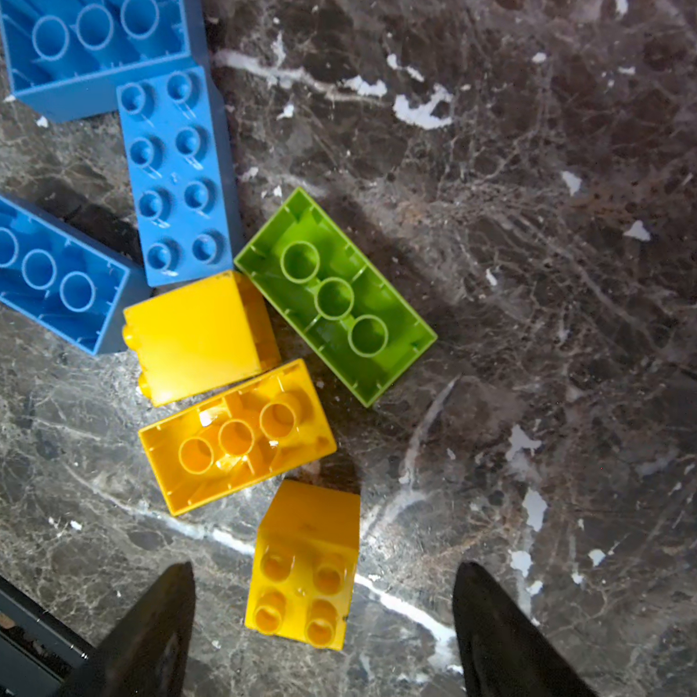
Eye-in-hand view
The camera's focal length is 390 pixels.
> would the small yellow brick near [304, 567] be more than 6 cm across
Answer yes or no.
no
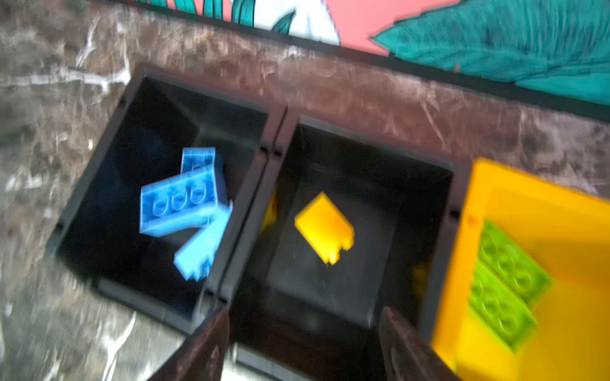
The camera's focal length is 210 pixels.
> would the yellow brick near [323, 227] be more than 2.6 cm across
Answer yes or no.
yes
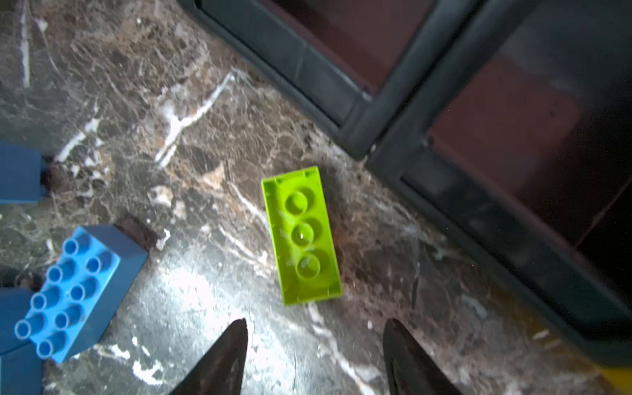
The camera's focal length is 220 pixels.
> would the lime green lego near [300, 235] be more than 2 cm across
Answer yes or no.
yes
